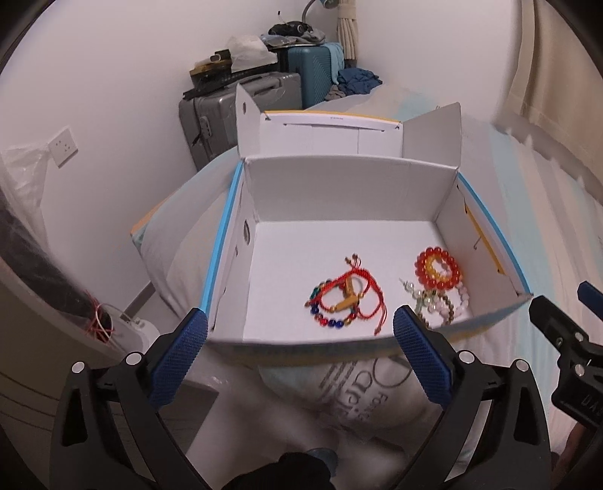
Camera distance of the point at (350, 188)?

337mm.

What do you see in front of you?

An open white box holding several beaded bracelets sits in front of my gripper, with a striped bed and some suitcases behind it.

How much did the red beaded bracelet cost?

I can't tell its price.

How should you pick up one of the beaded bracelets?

Pinch it gently and lift it slowly so it doesn't snag on the others or snap its string.

